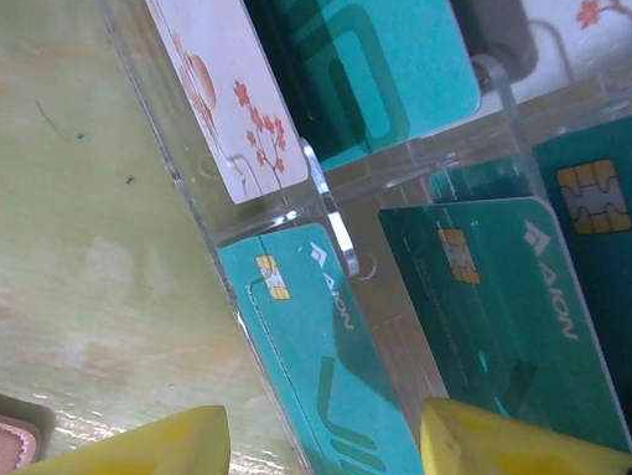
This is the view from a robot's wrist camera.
How much distance separates the camera from pixel <112, 125>?
1. 51.4 centimeters 2. 12.9 centimeters 3. 25.8 centimeters 4. 102.7 centimeters
2.
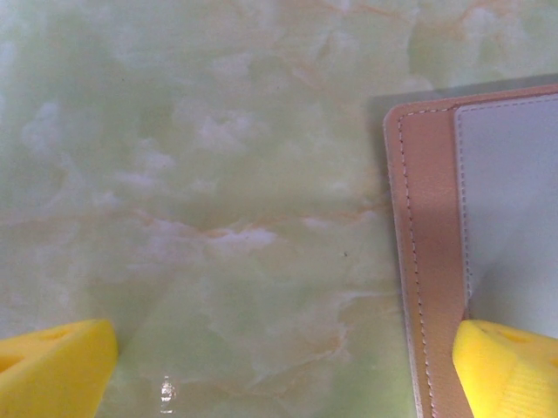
How much distance separates the camera from pixel <536, 349>?
1. 14.3 centimeters 2. 7.1 centimeters 3. 28.9 centimeters
2.
